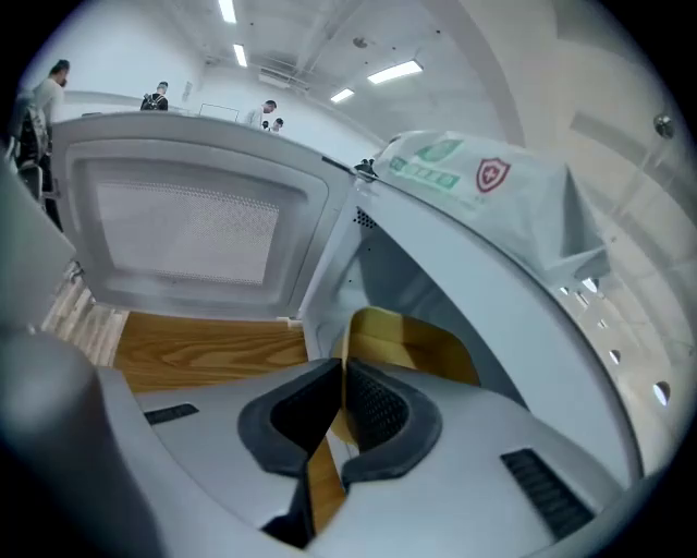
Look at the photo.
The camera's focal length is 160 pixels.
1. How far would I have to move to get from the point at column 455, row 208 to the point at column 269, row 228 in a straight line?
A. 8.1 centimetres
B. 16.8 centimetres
B
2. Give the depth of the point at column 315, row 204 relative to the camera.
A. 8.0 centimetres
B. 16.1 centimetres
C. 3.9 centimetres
B
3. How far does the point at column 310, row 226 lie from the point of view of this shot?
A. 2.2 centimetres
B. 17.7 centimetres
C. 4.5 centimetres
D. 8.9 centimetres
B
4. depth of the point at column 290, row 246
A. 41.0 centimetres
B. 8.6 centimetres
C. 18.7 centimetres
C
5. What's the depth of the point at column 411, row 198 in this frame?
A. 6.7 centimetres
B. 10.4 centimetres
B
